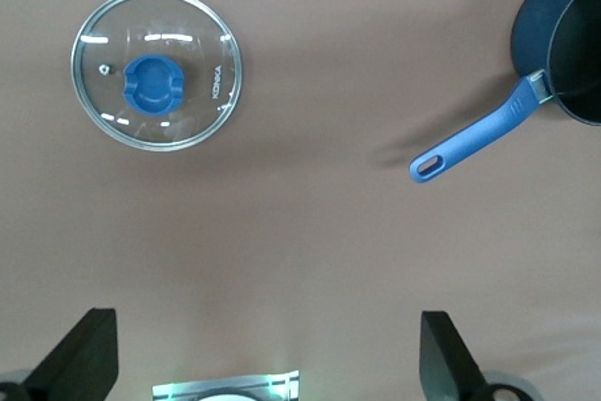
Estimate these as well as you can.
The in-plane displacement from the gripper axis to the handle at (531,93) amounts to 24.2 centimetres right and 6.4 centimetres up.
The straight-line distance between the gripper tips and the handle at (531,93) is 44.3 centimetres.
